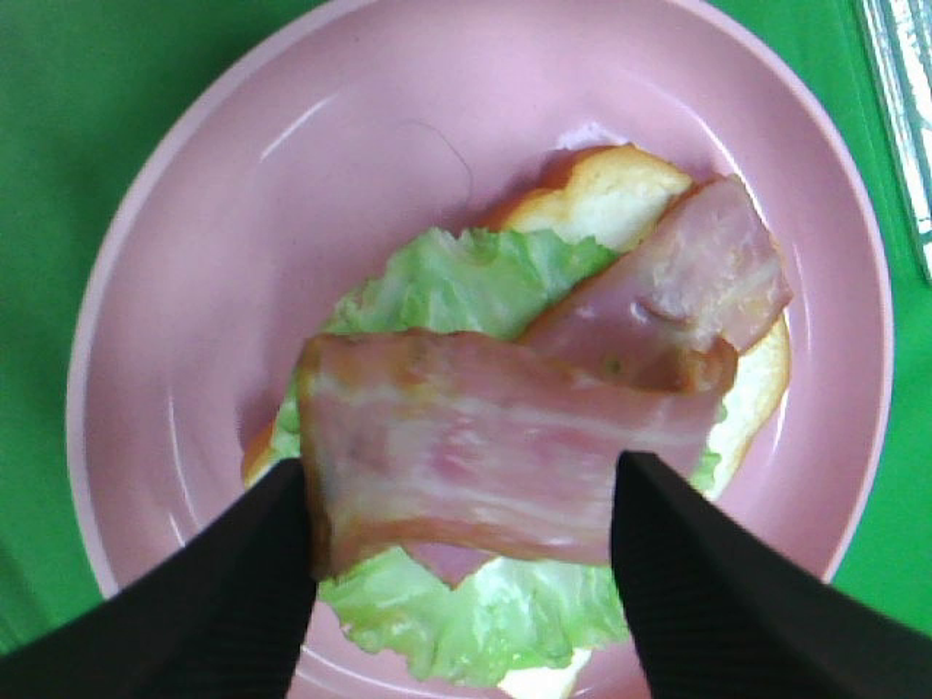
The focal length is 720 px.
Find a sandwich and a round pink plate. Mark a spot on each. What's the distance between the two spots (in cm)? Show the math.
Sandwich: pixel (468, 396), depth ~ 12.1 cm
Round pink plate: pixel (380, 123), depth ~ 17.6 cm
Offset in the image plane ~ 6.4 cm
Depth offset = 17.6 - 12.1 = 5.5 cm
Straight-line distance = sqrt(offset in the image plane**2 + depth offset**2) = sqrt(6.4**2 + 5.5**2) = 8.4 cm
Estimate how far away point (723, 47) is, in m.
0.176
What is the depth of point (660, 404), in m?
0.149
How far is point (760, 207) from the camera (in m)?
0.203
